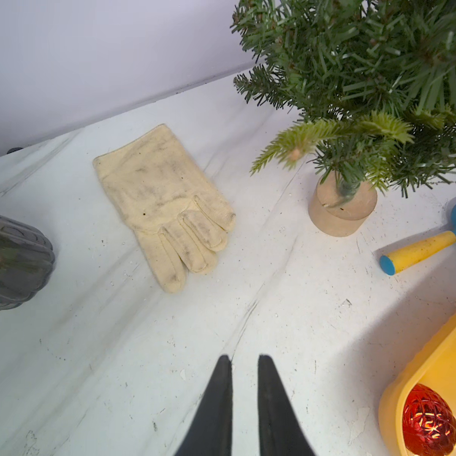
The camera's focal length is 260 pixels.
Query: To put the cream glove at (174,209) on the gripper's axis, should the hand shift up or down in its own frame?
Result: down
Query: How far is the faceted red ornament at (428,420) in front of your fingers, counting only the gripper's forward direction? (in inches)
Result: 2.9 in
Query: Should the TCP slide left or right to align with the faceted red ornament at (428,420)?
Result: right
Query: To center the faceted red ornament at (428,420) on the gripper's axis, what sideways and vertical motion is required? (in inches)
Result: right: 6.6 in, down: 6.9 in
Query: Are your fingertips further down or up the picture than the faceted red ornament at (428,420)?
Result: up
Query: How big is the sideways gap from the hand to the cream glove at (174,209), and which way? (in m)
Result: left: 0.107 m
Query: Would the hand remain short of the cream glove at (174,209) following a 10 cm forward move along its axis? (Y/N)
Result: Y
